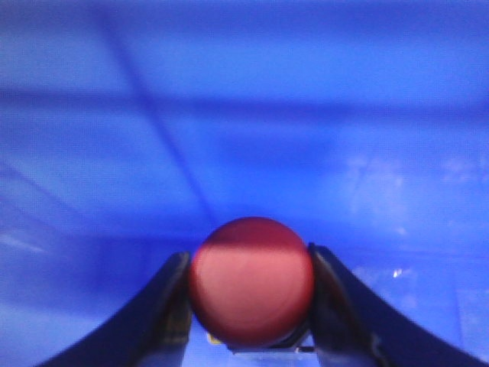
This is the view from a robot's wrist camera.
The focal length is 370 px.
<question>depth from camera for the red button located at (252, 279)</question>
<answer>That's 9.6 cm.</answer>
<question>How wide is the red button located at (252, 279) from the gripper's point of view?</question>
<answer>I'd put it at 3.4 cm.</answer>
